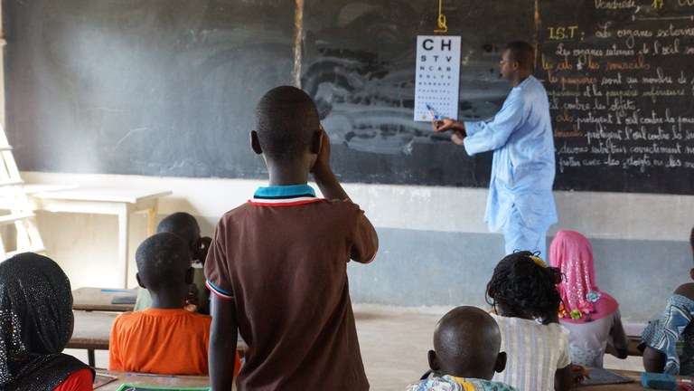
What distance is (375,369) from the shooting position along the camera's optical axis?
3922 mm

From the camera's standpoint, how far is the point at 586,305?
261cm

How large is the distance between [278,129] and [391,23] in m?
3.61

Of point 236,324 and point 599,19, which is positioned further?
point 599,19

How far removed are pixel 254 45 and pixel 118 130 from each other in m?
1.13

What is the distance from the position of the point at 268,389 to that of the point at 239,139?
3.80m

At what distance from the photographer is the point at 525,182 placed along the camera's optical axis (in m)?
4.45

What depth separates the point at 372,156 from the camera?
5.11m

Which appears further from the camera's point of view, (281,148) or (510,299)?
(510,299)

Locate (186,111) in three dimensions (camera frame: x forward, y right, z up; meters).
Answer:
(5.26, -1.09, 0.57)

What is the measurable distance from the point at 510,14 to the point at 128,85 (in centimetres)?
260

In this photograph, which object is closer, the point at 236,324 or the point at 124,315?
the point at 236,324

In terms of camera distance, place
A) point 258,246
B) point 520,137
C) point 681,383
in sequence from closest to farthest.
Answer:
point 258,246, point 681,383, point 520,137

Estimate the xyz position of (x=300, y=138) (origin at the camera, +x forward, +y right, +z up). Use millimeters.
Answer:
(1545, -93, 115)

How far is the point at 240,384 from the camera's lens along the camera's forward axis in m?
1.57

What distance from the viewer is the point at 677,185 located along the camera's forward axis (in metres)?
4.79

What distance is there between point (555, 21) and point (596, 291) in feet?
8.65

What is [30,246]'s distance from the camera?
5105 millimetres

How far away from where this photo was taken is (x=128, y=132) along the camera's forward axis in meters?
5.35

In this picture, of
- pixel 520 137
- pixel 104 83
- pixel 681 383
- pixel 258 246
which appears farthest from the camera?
pixel 104 83

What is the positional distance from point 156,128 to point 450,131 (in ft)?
6.56

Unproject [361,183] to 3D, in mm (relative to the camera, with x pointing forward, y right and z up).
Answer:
(5141, 99, 81)

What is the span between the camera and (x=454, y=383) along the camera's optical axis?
1534 millimetres
